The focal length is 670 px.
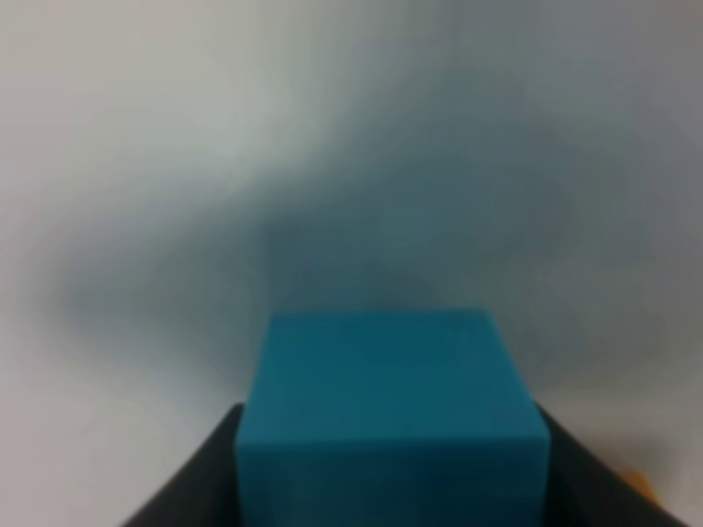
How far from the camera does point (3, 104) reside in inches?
5.73

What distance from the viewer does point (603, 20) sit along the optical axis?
0.138 metres

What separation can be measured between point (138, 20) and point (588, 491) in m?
0.124

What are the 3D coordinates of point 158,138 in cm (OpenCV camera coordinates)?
(-4.3, -2.8, 14.8)

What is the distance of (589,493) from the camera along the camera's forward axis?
108 millimetres

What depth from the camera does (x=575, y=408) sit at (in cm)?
16.6

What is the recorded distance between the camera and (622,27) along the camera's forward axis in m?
0.138

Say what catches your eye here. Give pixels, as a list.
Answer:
- blue cube (394, 412)

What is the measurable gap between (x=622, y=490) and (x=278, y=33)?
0.352ft

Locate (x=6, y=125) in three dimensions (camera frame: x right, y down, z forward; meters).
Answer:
(-0.076, -0.030, 0.147)

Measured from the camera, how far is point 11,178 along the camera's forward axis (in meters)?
0.151

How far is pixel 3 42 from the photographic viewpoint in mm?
142

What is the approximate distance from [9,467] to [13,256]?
5.7 centimetres

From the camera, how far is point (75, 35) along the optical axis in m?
0.142
